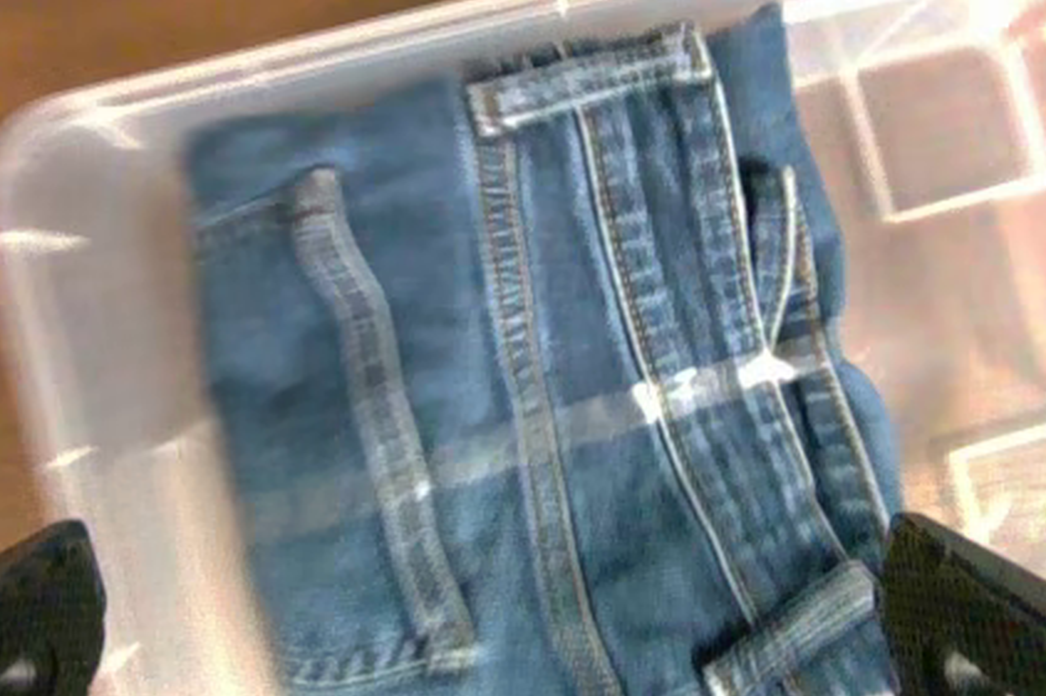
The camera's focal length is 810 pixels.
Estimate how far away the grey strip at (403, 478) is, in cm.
22.3
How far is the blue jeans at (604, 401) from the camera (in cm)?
24.8
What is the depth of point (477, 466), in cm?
23.0
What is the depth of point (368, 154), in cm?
21.2
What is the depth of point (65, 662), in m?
0.088
